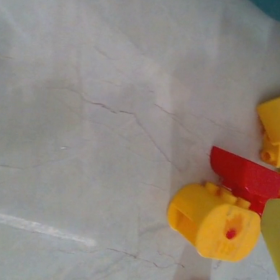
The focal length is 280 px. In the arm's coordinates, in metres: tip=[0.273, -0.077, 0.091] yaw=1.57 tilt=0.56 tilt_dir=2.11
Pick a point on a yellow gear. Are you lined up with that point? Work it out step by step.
Yellow gear: pixel (211, 218)
Where the gripper would land: (56, 151)
Error right in the picture ≈ 0.086 m
Error up in the picture ≈ -0.049 m
Picture right, in the arm's axes = (cos(yaw), sin(yaw)) = (cos(1.57), sin(1.57)) = (0.001, 1.000)
Picture up, in the arm's axes = (-sin(yaw), cos(yaw)) = (-1.000, 0.001)
Move = error right · picture right + error up · picture up = 0.086 · (0.001, 1.000) + (-0.049) · (-1.000, 0.001) = (0.049, 0.086) m
Goal = tip + move = (0.273, -0.077) + (0.049, 0.086) = (0.322, 0.009) m
Distance to move = √(0.049² + 0.086²) = 0.099 m
Lined up (within 0.02 m)? 0.099 ≥ 0.02, so no
